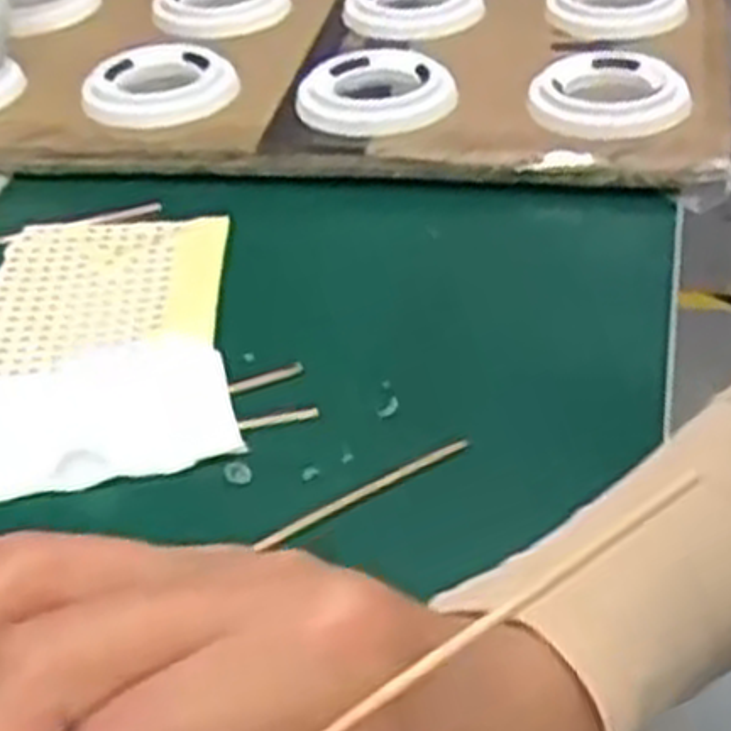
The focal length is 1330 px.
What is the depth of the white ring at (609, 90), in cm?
59.8
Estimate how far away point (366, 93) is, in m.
0.602
